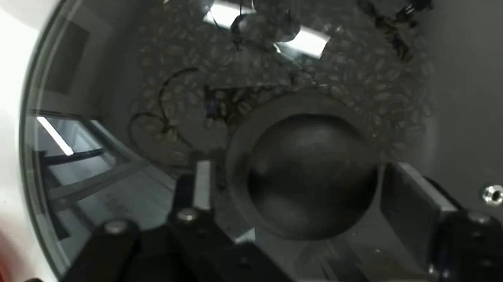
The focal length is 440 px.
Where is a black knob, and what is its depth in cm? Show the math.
Pixel: (314, 178)
Edge pixels: (273, 126), (349, 227)
Size in pixels = sqrt((349 - 273)^2 + (227 - 126)^2) = 126 px
Physical size ≈ 4.7 cm
Depth = focal length * physical size / size in pixels = 440 * 4.7 / 126 = 16.4 cm
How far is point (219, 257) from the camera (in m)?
0.098
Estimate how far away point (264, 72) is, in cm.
28.0
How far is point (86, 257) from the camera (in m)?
0.103
